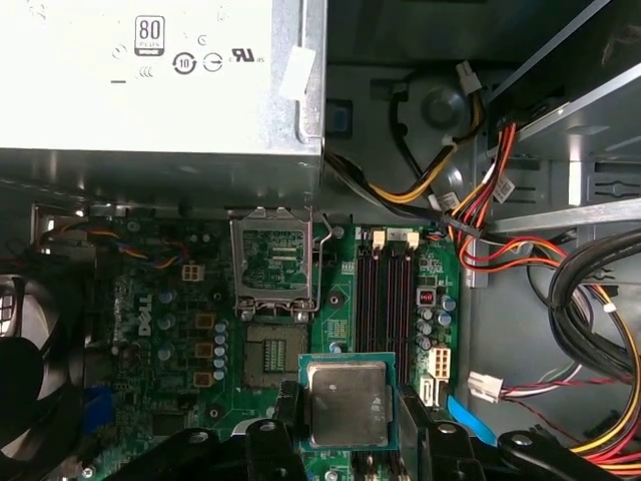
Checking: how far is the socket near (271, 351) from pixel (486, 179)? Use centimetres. 16.4cm
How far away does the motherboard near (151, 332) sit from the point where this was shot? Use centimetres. 25.0cm
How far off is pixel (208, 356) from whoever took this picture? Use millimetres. 245mm
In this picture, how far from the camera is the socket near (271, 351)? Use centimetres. 25.1cm
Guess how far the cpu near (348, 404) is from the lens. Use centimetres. 14.7cm
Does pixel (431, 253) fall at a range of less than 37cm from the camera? yes
